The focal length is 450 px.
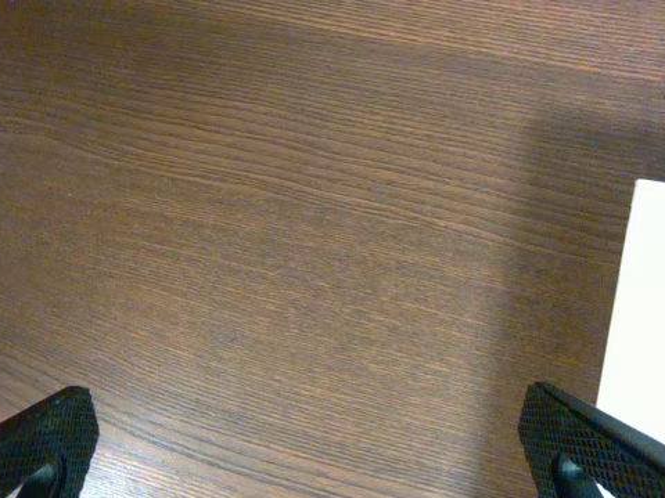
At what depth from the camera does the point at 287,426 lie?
25.8cm

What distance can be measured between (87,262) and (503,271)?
0.252 m

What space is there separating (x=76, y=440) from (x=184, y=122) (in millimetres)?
232

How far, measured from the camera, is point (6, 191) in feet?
0.954

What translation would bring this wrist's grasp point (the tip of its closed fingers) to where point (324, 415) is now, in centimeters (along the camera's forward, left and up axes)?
(16.1, -0.1, -6.1)

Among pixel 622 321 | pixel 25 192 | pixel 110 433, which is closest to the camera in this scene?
pixel 622 321

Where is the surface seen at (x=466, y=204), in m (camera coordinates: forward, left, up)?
(0.257, -0.075, 0.025)

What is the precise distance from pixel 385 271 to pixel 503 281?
0.211ft

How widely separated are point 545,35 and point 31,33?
0.333 metres

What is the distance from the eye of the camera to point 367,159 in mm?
266

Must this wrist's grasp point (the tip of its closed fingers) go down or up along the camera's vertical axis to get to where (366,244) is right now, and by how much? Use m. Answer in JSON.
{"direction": "up", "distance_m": 0.037}

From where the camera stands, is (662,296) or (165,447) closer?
(662,296)

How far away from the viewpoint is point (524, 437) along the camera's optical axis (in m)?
0.097

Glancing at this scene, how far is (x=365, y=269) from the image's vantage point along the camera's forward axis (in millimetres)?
260

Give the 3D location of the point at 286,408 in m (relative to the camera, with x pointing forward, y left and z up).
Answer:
(0.259, 0.027, -0.093)

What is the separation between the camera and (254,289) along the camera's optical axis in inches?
10.50

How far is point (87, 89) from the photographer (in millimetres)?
290

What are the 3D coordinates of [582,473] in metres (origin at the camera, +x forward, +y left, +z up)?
(0.079, -0.043, -0.039)

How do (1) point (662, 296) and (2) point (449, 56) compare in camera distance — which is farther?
(2) point (449, 56)

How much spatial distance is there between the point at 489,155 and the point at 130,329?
0.781 ft

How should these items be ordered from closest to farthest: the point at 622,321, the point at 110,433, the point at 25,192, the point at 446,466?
1. the point at 622,321
2. the point at 446,466
3. the point at 110,433
4. the point at 25,192

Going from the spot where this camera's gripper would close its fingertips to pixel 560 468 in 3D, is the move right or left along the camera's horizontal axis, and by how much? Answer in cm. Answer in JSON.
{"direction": "right", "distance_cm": 4.7}

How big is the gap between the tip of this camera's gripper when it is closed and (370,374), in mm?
167

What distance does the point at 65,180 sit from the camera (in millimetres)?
287

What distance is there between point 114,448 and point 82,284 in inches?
4.10

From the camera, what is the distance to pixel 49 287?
0.923 ft

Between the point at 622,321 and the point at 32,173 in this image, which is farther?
the point at 32,173
